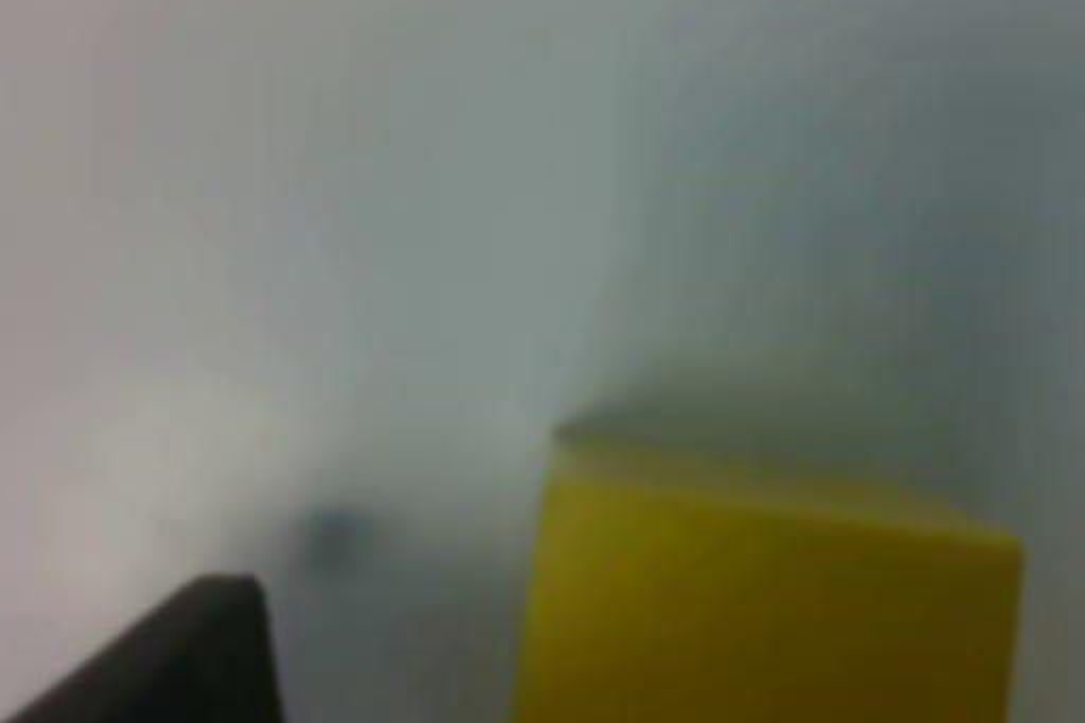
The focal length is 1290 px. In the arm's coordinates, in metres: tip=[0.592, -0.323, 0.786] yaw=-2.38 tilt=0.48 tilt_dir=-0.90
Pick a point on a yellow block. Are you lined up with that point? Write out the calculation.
Yellow block: at (753, 637)
Spot straight below the gripper: (691, 621)
Gap right in the image ~ 0.003 m
Gap up in the image ~ 0.001 m
Image right, in the arm's axes = (cos(yaw), sin(yaw)) = (cos(-2.38), sin(-2.38)) = (-0.724, -0.690)
Image up, in the arm's axes = (-sin(yaw), cos(yaw)) = (0.690, -0.724)
Move = gap right * image right + gap up * image up = 0.003 * (-0.724, -0.690) + 0.001 * (0.690, -0.724) = (-0.001, -0.003) m
New position = tip + move = (0.592, -0.323) + (-0.001, -0.003) = (0.591, -0.326) m
Length of the move = sqrt((-0.001)**2 + (-0.003)**2) = 0.003 m
Lined up (within 0.02 m)? 0.003 < 0.02, so yes
